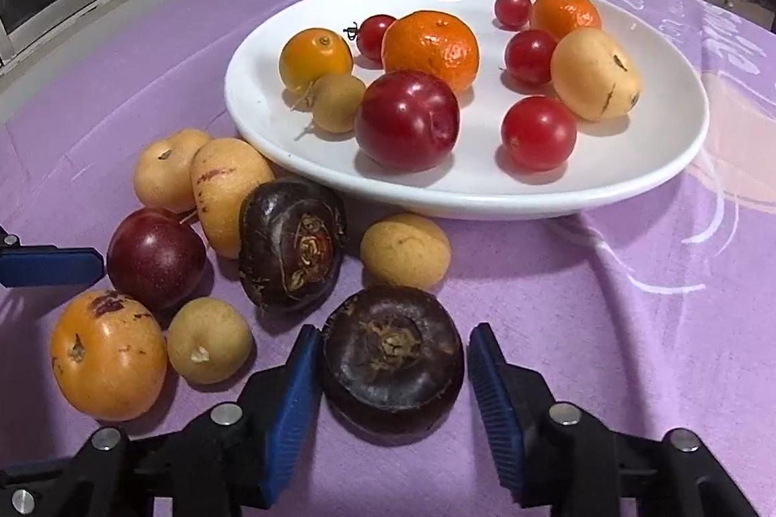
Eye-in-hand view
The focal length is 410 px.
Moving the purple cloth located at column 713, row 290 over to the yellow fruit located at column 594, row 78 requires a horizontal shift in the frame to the left.
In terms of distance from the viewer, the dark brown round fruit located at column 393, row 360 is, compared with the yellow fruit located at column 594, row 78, closer.
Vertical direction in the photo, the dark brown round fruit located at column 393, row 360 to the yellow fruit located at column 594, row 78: up.
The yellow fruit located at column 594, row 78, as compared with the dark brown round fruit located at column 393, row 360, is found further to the right in the image.
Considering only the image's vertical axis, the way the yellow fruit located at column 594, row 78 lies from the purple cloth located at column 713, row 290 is up.
